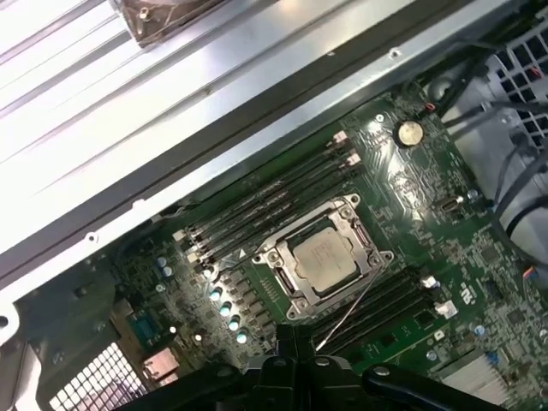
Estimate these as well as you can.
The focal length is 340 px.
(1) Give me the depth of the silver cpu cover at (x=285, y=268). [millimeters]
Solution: I'd estimate 277mm.
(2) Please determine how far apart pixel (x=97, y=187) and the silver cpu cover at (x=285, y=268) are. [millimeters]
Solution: Looks like 182mm.
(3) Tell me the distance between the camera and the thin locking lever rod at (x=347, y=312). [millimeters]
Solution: About 281mm from the camera.
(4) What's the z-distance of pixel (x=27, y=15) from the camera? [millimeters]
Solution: Close to 297mm.
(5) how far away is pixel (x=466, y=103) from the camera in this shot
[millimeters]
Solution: Around 296mm.
